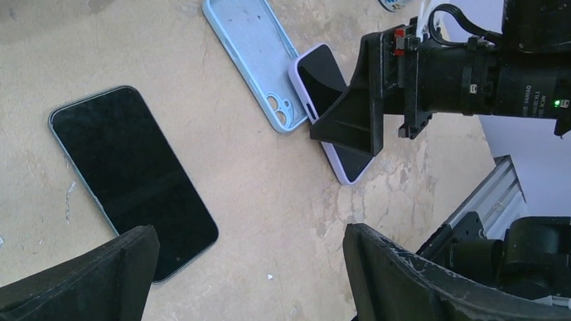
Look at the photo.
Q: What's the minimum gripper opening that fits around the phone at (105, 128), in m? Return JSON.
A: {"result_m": 0.068}
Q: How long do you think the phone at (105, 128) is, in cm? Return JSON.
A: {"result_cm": 14.4}
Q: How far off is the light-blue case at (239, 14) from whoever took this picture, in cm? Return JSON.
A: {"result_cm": 35.7}
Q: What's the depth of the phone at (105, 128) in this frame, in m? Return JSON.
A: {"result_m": 0.263}
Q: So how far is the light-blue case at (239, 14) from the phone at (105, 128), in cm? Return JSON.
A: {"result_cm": 18.2}
